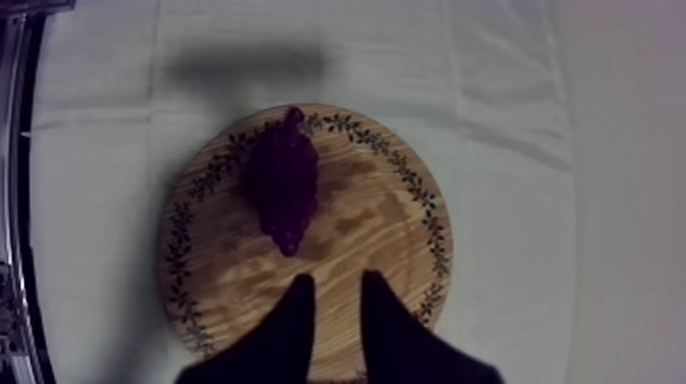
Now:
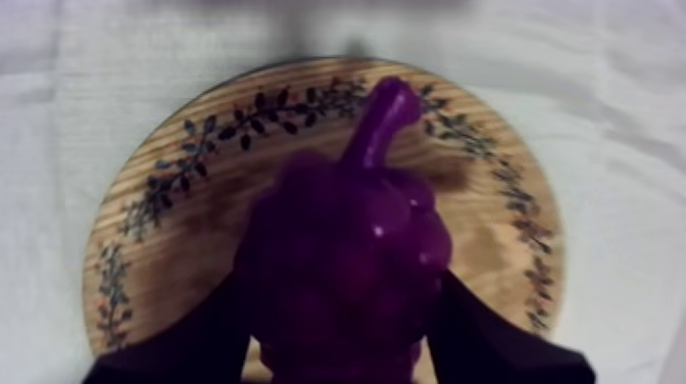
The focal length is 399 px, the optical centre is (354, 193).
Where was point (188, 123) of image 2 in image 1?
[230, 137]
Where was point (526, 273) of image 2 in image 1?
[423, 221]
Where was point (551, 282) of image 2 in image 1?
[442, 228]
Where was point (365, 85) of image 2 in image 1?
[318, 116]
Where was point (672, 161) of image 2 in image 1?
[524, 152]
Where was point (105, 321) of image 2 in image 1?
[172, 254]
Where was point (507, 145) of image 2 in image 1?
[396, 145]
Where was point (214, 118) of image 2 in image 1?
[244, 135]
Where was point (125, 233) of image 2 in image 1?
[191, 197]
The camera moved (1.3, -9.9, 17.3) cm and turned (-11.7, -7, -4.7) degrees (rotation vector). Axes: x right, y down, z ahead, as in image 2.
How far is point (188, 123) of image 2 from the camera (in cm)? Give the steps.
In image 1: (230, 137)
Lens distortion: too large to triangulate
Depth by eye ≈ 17.3 cm
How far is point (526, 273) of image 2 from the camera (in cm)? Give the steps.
In image 1: (423, 221)
Lens distortion: too large to triangulate
Depth by eye ≈ 23.4 cm
